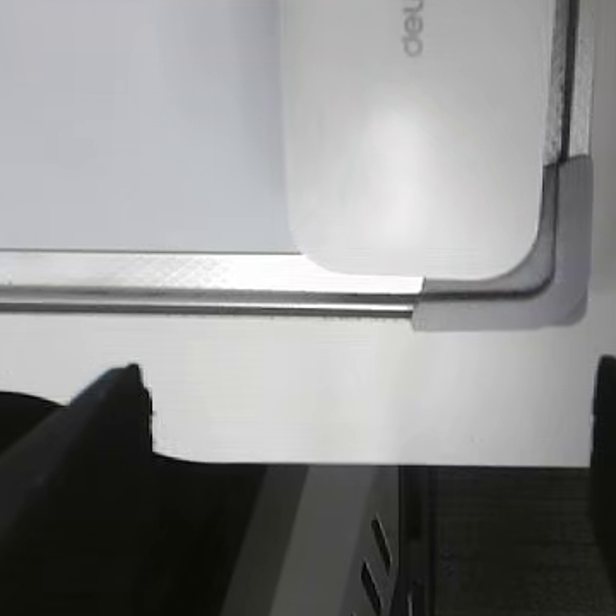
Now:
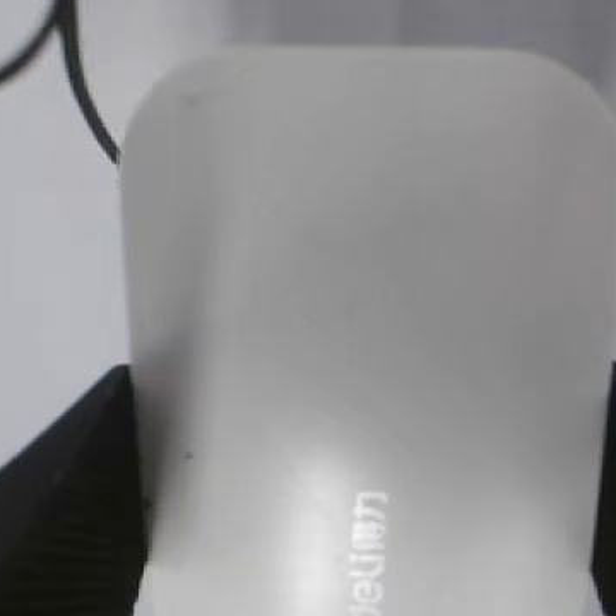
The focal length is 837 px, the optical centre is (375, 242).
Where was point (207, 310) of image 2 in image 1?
out of view
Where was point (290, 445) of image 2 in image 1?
out of view
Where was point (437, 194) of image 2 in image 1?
out of view
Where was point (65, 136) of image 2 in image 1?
out of view
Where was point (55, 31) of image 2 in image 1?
out of view
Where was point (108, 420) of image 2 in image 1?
on the gripper
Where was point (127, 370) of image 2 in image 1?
on the gripper
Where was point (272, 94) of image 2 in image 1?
out of view
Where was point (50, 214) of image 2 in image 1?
out of view
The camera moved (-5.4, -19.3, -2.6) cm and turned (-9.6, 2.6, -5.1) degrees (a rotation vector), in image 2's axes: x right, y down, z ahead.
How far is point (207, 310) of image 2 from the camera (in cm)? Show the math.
In image 1: out of view, so can't triangulate
Depth by eye ~ 11.0 cm
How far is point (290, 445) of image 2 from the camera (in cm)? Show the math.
In image 1: out of view, so can't triangulate
Depth by eye ~ 11.5 cm
